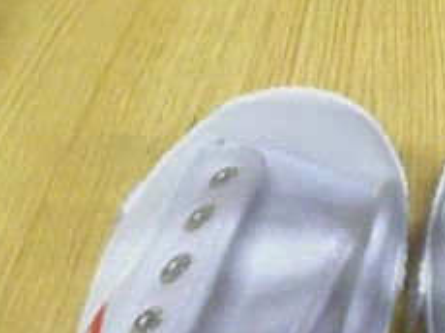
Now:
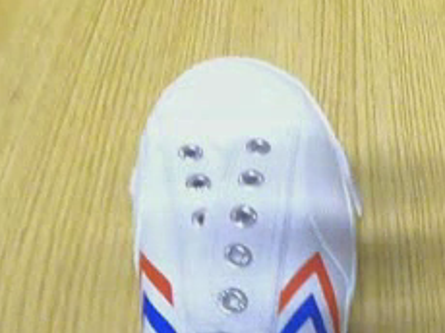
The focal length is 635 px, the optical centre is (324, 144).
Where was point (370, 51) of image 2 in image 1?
out of view
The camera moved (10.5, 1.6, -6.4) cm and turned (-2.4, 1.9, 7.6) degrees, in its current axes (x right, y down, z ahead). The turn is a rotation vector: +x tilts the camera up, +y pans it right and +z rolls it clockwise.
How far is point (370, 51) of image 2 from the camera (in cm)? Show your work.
Same point in image 1: out of view, so can't triangulate
Depth by eye ≈ 33.7 cm
